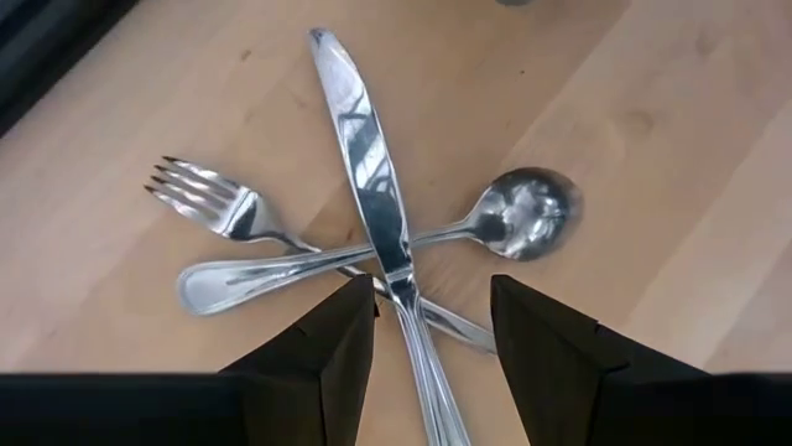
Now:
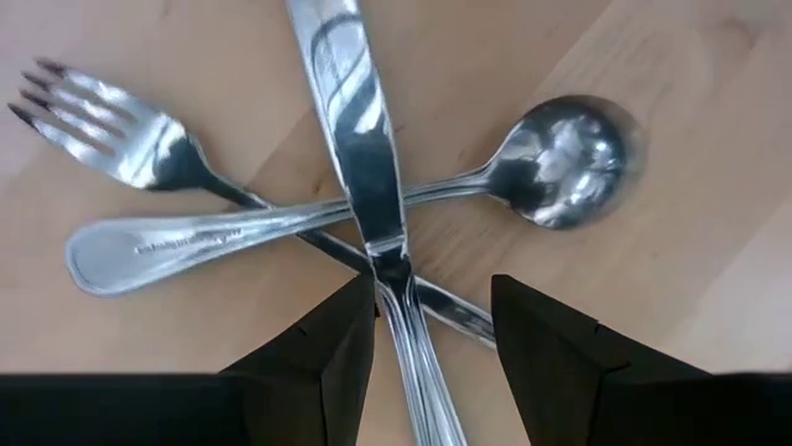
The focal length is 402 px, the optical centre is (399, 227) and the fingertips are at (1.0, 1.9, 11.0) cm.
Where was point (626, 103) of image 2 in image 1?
[565, 171]
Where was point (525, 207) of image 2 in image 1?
[497, 246]
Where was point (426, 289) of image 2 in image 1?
[428, 307]
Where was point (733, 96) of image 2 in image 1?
[641, 164]
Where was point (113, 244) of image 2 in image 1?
[209, 278]
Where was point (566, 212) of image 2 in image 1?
[526, 247]
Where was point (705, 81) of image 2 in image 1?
[620, 154]
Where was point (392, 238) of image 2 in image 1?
[403, 269]
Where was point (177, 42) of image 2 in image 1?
[254, 140]
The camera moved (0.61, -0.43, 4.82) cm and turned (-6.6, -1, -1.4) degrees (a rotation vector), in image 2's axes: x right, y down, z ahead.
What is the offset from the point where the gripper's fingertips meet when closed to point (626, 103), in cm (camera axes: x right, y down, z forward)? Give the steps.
Match in image 1: (565, 171)
Lens distortion: small
Without the rotation = (565, 171) rotated by (6.6, 1, 1.4) degrees = (579, 127)
Parallax in x = 579 - 626 = -47 px
Pixels from centre = 579 - 399 = 180 px
Depth = (focal length * move right - pixels from centre * move ahead) / parallax = (402 * 0.61 - 180 * 4.82) / (-47) = (245.22 - 867.6) / (-47) = -622.38 / (-47) = 13.2 cm
Right of the camera = (x - centre x) * depth / focal length = (626 - 399) * 13.2 / 402 = 7.5 cm
Down from the camera = (y - centre y) * depth / focal length = (103 - 227) * 13.2 / 402 = -4.1 cm
Offset = (right, down, depth) - fingertips = (7.5, -4.1, 13.2) - (1.0, 1.9, 11.0) = (6.5, -6.0, 2.2) cm
Is that point where the fingertips would close? no
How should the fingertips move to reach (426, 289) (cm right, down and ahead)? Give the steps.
Match in image 1: (428, 307)
Lens distortion: small
Without the rotation = (428, 307) rotated by (6.6, 1, 1.4) degrees = (433, 261)
Parallax in y = 261 - 289 = -28 px
Pixels from centre = 261 - 227 = 34 px
Depth = (focal length * move down - pixels from centre * move ahead) / parallax = (402 * (-0.43) - 34 * 4.82) / (-28) = (-172.86 - 163.88) / (-28) = -336.74 / (-28) = 12.0 cm
Right of the camera = (x - centre x) * depth / focal length = (426 - 399) * 12.0 / 402 = 0.8 cm
Down from the camera = (y - centre y) * depth / focal length = (289 - 227) * 12.0 / 402 = 1.9 cm
Offset = (right, down, depth) - fingertips = (0.8, 1.9, 12.0) - (1.0, 1.9, 11.0) = (-0.2, 0.0, 1.0) cm
Is that point where the fingertips would close? maybe
